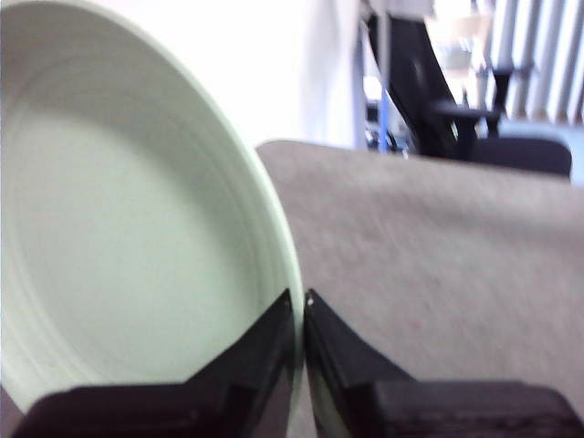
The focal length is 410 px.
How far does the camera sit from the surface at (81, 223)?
Roughly 6.6 in.
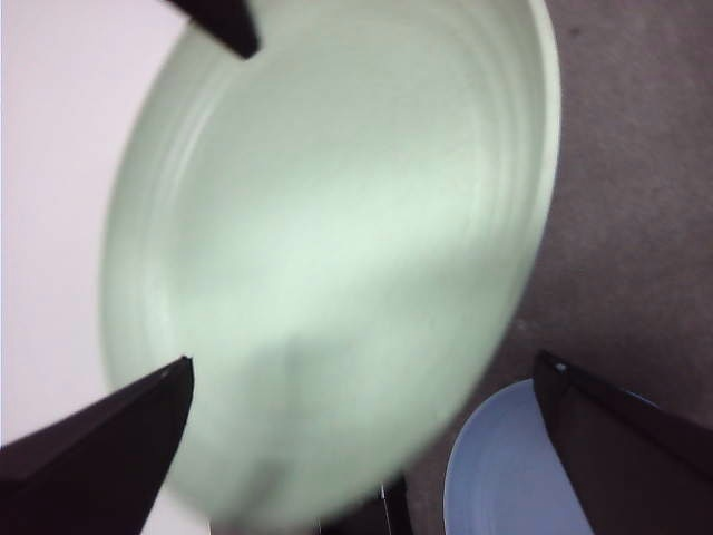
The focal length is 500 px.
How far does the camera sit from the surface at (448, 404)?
Roughly 6.0 in.
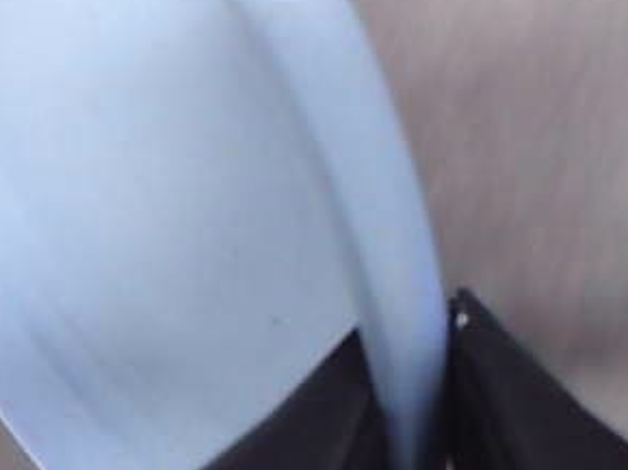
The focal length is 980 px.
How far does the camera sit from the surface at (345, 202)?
Roughly 3.5 in.
